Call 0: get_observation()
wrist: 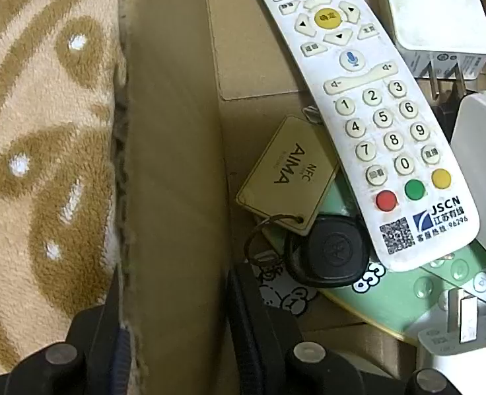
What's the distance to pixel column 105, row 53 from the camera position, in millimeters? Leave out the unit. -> 198
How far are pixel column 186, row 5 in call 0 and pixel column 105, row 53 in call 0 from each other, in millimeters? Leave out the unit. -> 99
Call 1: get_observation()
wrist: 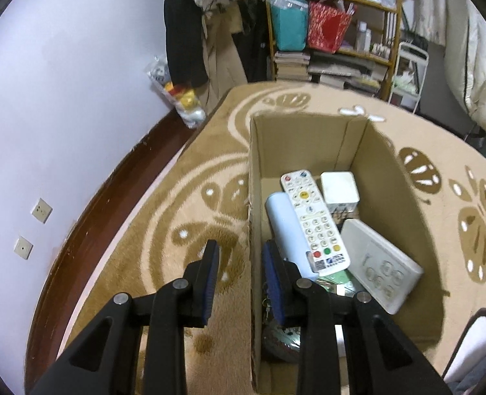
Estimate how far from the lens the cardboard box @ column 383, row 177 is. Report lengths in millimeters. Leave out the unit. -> 176
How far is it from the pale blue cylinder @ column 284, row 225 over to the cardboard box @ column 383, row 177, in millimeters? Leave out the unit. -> 122
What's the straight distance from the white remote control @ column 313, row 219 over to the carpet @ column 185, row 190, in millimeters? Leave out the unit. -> 198
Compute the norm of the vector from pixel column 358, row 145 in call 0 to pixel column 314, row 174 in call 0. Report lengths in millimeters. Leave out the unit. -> 21
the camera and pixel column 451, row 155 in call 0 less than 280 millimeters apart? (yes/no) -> Yes
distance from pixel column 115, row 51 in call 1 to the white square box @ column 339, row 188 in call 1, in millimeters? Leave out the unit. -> 1066
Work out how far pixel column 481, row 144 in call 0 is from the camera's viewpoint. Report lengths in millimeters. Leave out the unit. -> 127
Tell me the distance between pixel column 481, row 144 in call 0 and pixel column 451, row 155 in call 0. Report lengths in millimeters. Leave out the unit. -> 13
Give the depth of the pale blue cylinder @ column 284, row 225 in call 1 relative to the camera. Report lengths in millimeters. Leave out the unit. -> 205
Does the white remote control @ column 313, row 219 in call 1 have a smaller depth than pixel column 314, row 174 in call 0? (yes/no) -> No
